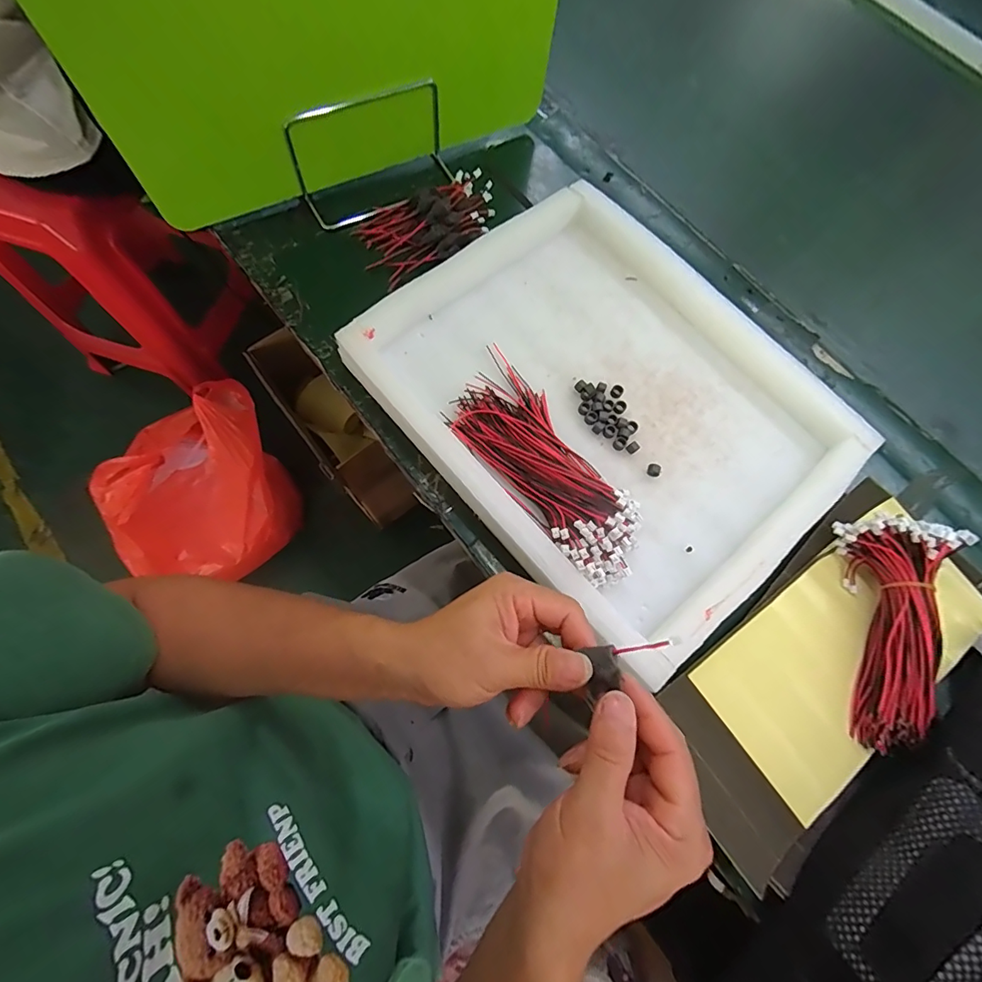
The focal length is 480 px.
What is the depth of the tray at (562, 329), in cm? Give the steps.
Edges: (447, 259), (773, 574)
True size ≈ 37.8 cm
Apparent size = √((773 − 447)² + (574 − 259)²) = 453 px
Depth = focal length × true size ÷ apparent size = 480 × 37.8 ÷ 453 = 40.1 cm
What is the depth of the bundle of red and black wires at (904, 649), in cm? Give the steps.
Edges: (898, 515), (916, 744)
True size ≈ 17.1 cm
Apparent size = √((916 − 898)² + (744 − 515)²) = 230 px
Depth = focal length × true size ÷ apparent size = 480 × 17.1 ÷ 230 = 35.7 cm
